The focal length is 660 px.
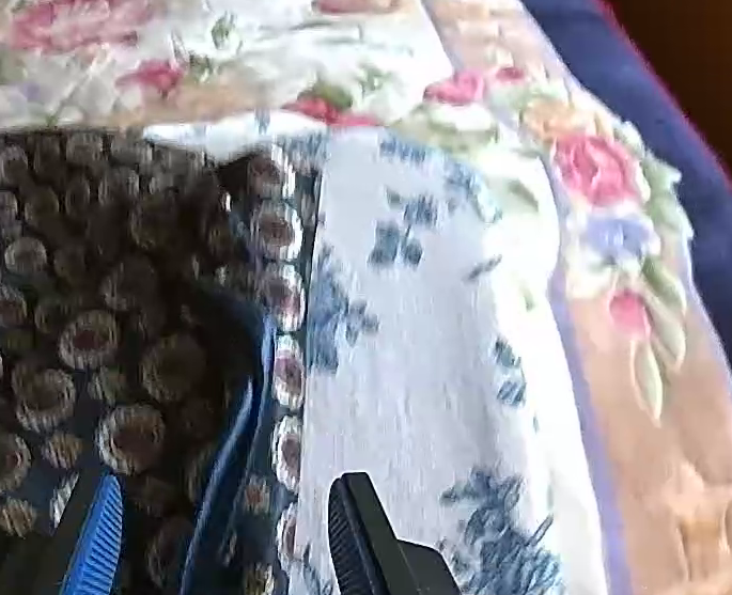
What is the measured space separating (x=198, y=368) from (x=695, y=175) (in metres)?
0.669

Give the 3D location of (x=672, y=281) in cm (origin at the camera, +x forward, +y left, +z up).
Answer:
(55.2, -27.5, 1.6)

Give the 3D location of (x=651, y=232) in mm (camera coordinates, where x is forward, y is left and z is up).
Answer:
(590, -272, 62)

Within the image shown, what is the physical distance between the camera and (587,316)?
1.691 ft

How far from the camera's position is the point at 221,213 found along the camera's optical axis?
185 millimetres

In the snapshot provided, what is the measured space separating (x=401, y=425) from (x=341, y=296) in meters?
0.043

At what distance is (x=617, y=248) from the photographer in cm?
57.1

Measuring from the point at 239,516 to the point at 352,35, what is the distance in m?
0.801

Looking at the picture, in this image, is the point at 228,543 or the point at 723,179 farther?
the point at 723,179

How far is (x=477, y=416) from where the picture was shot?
16.4 centimetres

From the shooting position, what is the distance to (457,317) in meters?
0.185

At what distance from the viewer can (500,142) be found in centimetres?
66.8

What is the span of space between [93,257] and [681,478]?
41.4 cm

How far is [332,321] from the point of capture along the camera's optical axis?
7.14 inches

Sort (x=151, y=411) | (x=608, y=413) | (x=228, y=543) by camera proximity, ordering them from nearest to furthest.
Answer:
(x=228, y=543) → (x=151, y=411) → (x=608, y=413)

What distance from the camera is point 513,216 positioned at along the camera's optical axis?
58.4 cm

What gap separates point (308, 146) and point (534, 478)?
0.136 meters

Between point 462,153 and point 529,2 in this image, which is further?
point 529,2

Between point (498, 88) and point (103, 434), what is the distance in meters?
0.696

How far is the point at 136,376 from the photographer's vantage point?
0.163m

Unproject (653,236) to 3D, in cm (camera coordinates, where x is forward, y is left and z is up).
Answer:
(58.8, -27.3, 5.8)

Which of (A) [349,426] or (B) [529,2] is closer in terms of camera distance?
(A) [349,426]

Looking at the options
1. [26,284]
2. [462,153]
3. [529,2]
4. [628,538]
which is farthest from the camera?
[529,2]
